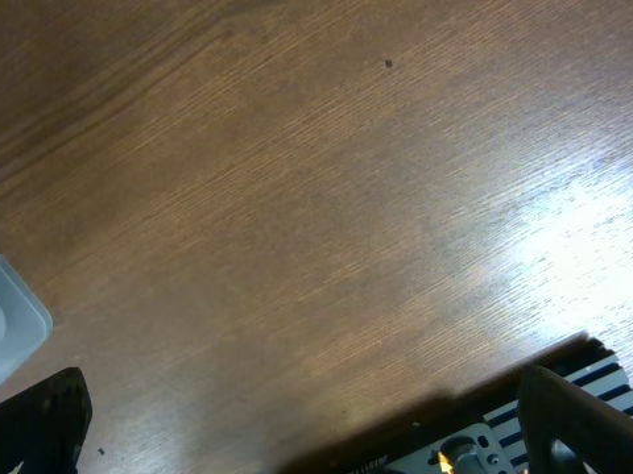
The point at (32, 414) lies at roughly 73 millimetres from the camera.
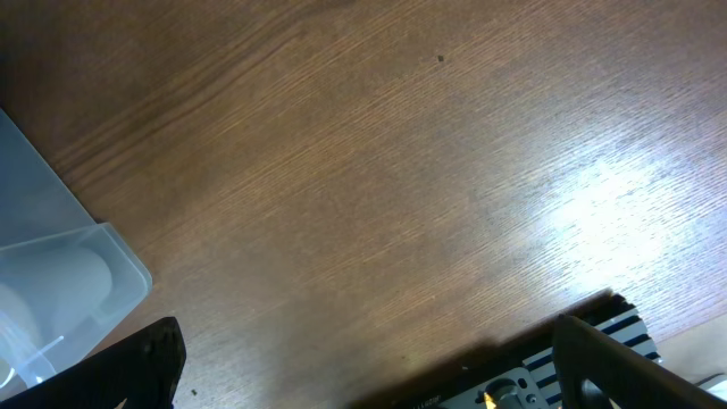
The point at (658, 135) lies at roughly 283 millimetres from the camera.
